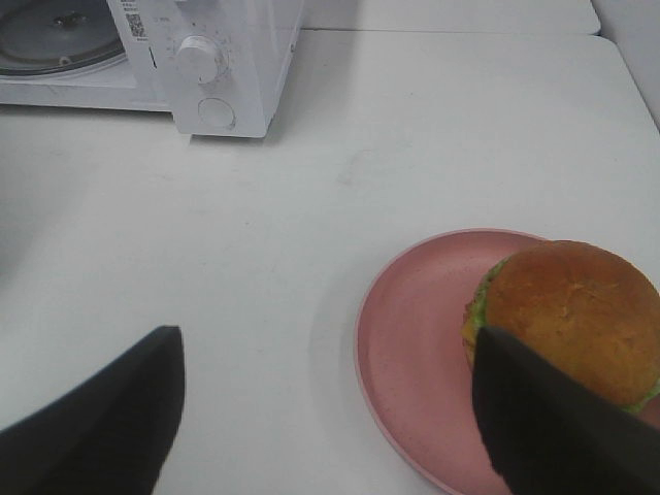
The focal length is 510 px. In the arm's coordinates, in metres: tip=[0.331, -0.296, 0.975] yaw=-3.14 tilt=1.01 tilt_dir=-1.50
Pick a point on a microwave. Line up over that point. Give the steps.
Microwave: pixel (238, 62)
Going straight down, the gripper lands: below the picture
Error right in the picture ≈ -0.091 m
Error up in the picture ≈ 0.347 m
Picture right, in the arm's axes = (cos(yaw), sin(yaw)) = (cos(-3.14), sin(-3.14)) = (-1.000, -0.002)
Picture up, in the arm's axes = (-sin(yaw), cos(yaw)) = (0.002, -1.000)
Move = error right × picture right + error up × picture up = -0.091 × (-1.000, -0.002) + 0.347 × (0.002, -1.000) = (0.092, -0.347) m
Target = tip + move = (0.331, -0.296) + (0.092, -0.347) = (0.423, -0.643) m
Length of the move = √(0.092² + (-0.347)²) = 0.359 m
Lined up before the move (within 0.02 m)? 0.359 ≥ 0.02, so no
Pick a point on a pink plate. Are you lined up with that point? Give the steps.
Pink plate: pixel (413, 341)
Going straight down, the gripper lands: below the picture
Error right in the picture ≈ 0.042 m
Error up in the picture ≈ 0.110 m
Picture right, in the arm's axes = (cos(yaw), sin(yaw)) = (cos(-3.14), sin(-3.14)) = (-1.000, -0.002)
Picture up, in the arm's axes = (-sin(yaw), cos(yaw)) = (0.002, -1.000)
Move = error right × picture right + error up × picture up = 0.042 × (-1.000, -0.002) + 0.110 × (0.002, -1.000) = (-0.042, -0.110) m
Target = tip + move = (0.331, -0.296) + (-0.042, -0.110) = (0.289, -0.406) m
Length of the move = √((-0.042)² + (-0.110)²) = 0.118 m
Lined up (within 0.02 m)? 0.118 ≥ 0.02, so no
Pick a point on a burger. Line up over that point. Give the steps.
Burger: pixel (572, 315)
Going straight down, the gripper lands: below the picture
Error right in the picture ≈ 0.118 m
Error up in the picture ≈ 0.080 m
Picture right, in the arm's axes = (cos(yaw), sin(yaw)) = (cos(-3.14), sin(-3.14)) = (-1.000, -0.002)
Picture up, in the arm's axes = (-sin(yaw), cos(yaw)) = (0.002, -1.000)
Move = error right × picture right + error up × picture up = 0.118 × (-1.000, -0.002) + 0.080 × (0.002, -1.000) = (-0.118, -0.080) m
Target = tip + move = (0.331, -0.296) + (-0.118, -0.080) = (0.213, -0.376) m
Length of the move = √((-0.118)² + (-0.080)²) = 0.143 m
Lined up before the move (within 0.02 m)? 0.143 ≥ 0.02, so no
